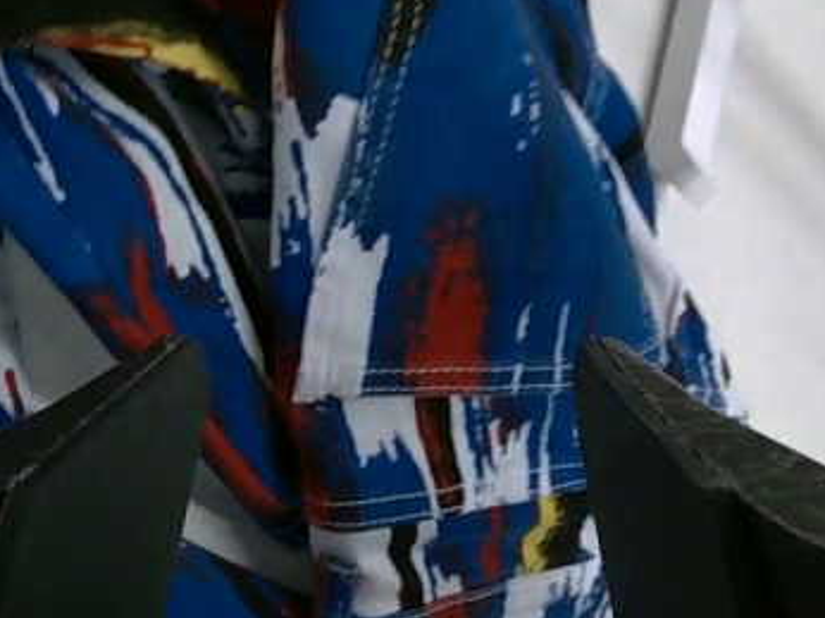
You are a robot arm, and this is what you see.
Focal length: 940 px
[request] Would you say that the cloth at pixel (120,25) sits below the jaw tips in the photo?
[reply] No
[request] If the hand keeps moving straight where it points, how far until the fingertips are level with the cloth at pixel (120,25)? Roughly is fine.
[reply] 3 inches
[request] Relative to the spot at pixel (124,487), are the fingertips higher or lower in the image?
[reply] Higher
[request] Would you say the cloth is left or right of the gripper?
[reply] Left
